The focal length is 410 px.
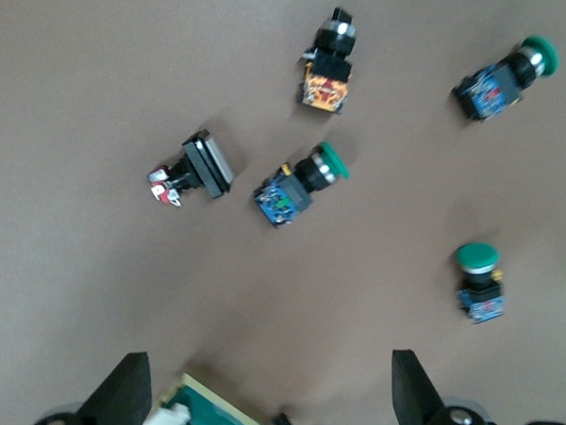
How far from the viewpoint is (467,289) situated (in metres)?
0.414

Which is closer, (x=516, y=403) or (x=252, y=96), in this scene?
(x=252, y=96)

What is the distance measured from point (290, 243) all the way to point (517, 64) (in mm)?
250

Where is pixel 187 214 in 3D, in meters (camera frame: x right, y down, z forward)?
(-0.083, 0.002, 0.364)

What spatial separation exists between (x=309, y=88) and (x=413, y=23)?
4.36 inches

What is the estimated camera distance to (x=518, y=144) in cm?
38.7

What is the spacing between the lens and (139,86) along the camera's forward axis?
12.85 inches

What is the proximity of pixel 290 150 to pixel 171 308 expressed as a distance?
184mm

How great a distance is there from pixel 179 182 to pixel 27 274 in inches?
6.33

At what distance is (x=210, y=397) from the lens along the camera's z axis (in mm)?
413

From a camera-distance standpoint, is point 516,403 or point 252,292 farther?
point 516,403

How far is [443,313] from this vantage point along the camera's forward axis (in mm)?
437

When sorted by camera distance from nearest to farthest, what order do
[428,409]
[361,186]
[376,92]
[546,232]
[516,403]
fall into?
1. [428,409]
2. [376,92]
3. [361,186]
4. [546,232]
5. [516,403]

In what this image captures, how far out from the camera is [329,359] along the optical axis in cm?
43.5

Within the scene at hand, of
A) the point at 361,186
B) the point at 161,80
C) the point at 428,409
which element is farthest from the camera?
the point at 361,186

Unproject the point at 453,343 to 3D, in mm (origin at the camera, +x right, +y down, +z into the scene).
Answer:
(191, 146, 452)

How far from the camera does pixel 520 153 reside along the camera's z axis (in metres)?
0.390

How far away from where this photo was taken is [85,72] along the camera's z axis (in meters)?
0.318

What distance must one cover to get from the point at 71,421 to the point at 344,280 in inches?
12.60

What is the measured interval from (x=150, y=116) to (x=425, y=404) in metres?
0.296

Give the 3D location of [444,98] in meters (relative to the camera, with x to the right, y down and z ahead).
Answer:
(0.145, -0.102, 0.362)

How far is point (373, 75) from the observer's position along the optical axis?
348 millimetres

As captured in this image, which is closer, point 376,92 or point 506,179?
point 376,92
